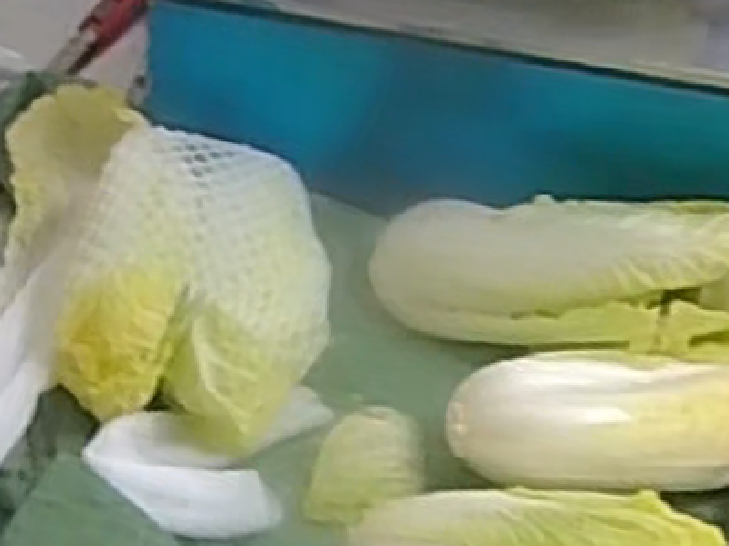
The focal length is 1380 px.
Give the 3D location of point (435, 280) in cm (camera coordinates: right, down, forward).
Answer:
(4.4, 0.5, 85.9)

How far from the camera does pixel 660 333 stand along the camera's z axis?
0.839 metres

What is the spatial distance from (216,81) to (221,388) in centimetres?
27.7

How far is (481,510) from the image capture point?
26.99 inches

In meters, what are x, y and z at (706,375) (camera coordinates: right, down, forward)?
(0.195, 0.059, 0.802)

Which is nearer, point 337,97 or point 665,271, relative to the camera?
point 665,271

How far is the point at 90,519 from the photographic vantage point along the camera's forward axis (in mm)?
704

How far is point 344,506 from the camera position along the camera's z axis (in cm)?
75.5

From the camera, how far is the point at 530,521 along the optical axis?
26.93 inches

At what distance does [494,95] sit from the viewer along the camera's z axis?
1002 millimetres

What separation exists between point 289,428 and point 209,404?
0.069m

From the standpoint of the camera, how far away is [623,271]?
857mm

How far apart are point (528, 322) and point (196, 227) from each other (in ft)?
0.693

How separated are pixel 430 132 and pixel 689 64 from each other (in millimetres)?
190

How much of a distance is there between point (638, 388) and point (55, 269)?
35.8cm

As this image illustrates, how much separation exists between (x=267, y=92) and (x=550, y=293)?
26.1 centimetres

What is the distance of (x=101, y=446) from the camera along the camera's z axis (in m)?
0.741

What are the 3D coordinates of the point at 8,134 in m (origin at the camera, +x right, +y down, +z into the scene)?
(-0.245, -0.095, 0.944)

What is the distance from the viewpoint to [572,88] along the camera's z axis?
993mm
